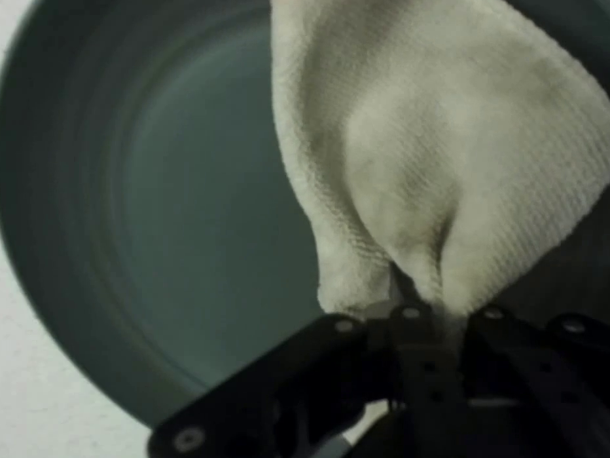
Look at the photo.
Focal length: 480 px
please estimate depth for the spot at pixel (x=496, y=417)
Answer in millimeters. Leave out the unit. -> 90
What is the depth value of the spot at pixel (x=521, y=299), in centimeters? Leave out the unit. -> 19.1
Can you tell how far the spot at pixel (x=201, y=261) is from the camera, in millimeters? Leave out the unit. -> 227
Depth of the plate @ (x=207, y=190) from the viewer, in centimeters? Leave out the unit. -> 20.9
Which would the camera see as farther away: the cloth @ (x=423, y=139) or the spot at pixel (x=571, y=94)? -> cloth @ (x=423, y=139)
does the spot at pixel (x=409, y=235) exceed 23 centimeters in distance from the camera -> no
